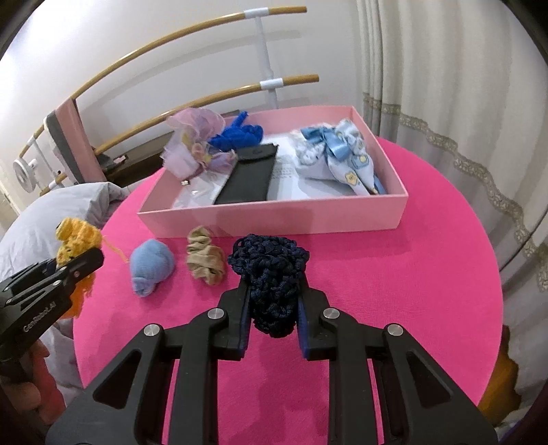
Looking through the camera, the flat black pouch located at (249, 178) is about 235mm away.
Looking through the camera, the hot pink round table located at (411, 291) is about 148mm away.
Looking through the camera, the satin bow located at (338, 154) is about 187mm away.
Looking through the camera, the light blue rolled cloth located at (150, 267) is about 176mm away.
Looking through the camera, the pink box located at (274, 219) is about 195mm away.
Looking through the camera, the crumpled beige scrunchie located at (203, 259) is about 174mm away.
